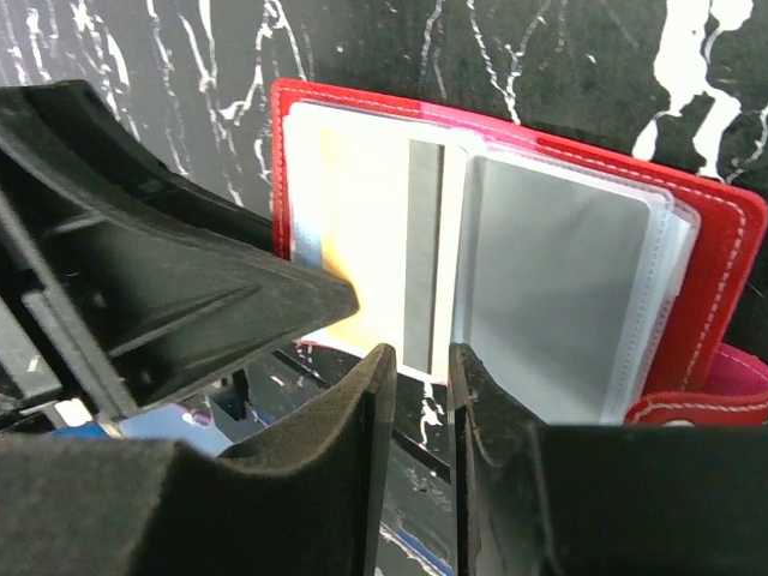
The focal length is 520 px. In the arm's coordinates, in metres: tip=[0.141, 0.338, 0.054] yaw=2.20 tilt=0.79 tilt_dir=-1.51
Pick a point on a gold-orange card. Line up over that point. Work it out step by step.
Gold-orange card: pixel (369, 204)
Where the gripper would land: (479, 316)
Gap right in the image ~ -0.041 m
Gap up in the image ~ 0.030 m
Image right, in the arm's axes = (cos(yaw), sin(yaw)) = (cos(2.20), sin(2.20)) = (-0.589, 0.808)
Image up, in the arm's axes = (-sin(yaw), cos(yaw)) = (-0.808, -0.589)
Move = gap right * image right + gap up * image up = -0.041 * (-0.589, 0.808) + 0.030 * (-0.808, -0.589) = (0.000, -0.051) m
New position = tip + move = (0.141, 0.338) + (0.000, -0.051) = (0.141, 0.287) m
Length of the move = sqrt(0.000**2 + (-0.051)**2) = 0.051 m
Lined up already (within 0.02 m)? 0.051 >= 0.02, so no
